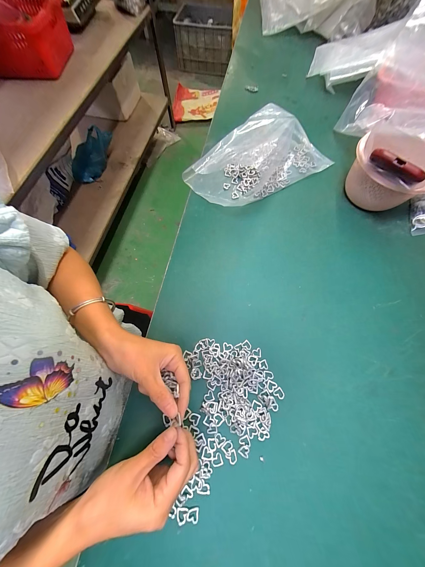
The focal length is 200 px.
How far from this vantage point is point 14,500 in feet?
0.45

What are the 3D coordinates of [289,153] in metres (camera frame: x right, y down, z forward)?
(0.168, -0.283, 0.430)

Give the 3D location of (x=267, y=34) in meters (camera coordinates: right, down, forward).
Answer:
(0.162, -0.738, 0.584)

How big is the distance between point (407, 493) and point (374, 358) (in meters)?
0.16

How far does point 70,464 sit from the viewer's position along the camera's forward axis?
0.621 feet

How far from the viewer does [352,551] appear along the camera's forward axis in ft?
0.78

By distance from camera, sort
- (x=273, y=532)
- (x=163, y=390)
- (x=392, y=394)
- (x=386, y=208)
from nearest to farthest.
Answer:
(x=163, y=390) < (x=273, y=532) < (x=392, y=394) < (x=386, y=208)

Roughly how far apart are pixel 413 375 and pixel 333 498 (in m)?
0.21

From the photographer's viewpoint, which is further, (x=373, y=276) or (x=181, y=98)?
(x=181, y=98)

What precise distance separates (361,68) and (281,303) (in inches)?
24.24

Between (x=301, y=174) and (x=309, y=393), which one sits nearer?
(x=309, y=393)

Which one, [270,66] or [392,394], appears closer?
[392,394]

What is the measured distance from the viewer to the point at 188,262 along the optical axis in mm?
362

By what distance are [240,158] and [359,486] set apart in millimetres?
564

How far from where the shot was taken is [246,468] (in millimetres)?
258

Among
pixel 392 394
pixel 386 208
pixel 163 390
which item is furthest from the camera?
pixel 386 208

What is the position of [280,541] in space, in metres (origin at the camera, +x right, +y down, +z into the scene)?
(0.083, 0.312, 0.238)

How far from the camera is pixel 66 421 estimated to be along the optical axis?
0.18 m

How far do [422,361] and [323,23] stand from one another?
3.019 ft

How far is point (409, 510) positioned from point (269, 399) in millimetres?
210

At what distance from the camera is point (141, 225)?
125.6 cm

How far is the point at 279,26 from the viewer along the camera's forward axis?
57.9 centimetres

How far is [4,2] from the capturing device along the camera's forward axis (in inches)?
32.44
